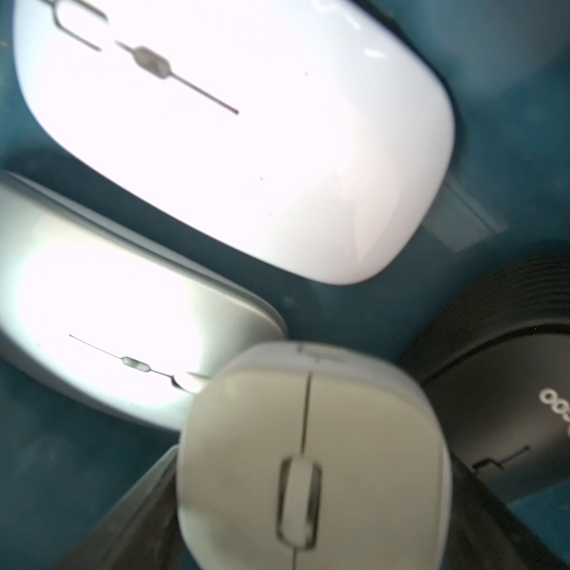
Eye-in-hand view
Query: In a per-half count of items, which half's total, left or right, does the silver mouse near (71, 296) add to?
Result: Left
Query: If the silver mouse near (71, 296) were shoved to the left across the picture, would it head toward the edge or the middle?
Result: The edge
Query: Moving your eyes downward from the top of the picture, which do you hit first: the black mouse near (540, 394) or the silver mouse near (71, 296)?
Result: The silver mouse
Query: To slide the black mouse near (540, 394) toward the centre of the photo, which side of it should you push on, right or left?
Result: Right
